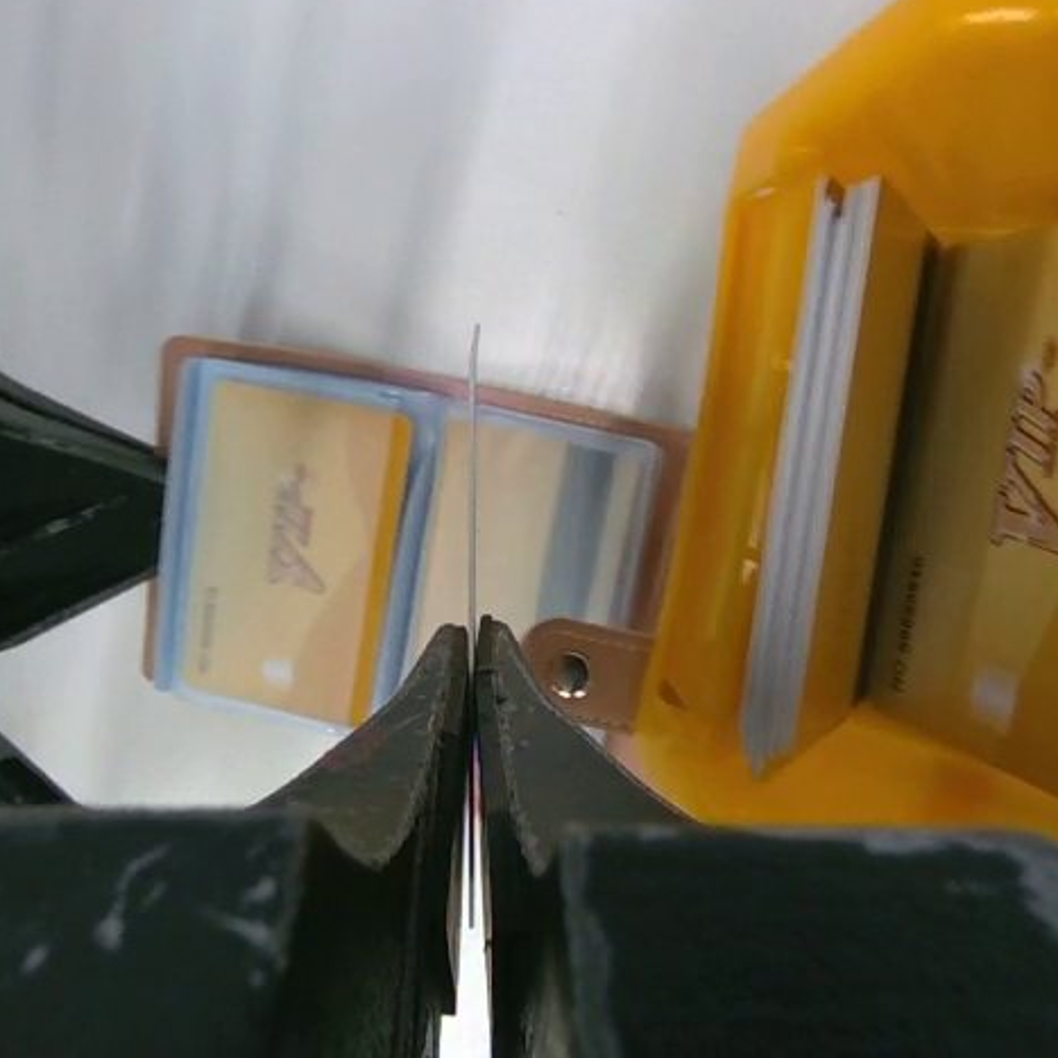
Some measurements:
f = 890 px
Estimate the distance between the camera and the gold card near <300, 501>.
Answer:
225 millimeters.
